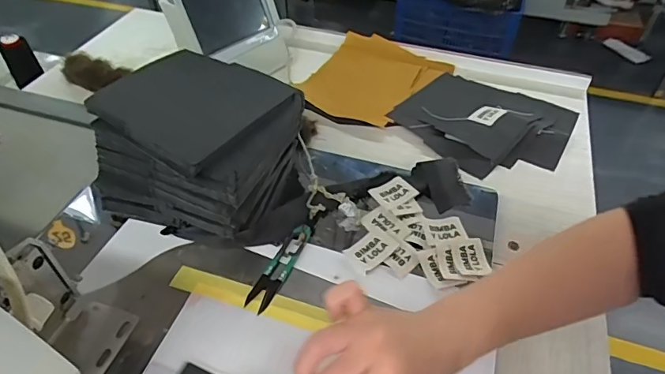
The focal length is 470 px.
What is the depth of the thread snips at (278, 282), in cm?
46.1
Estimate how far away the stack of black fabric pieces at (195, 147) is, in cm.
50.3
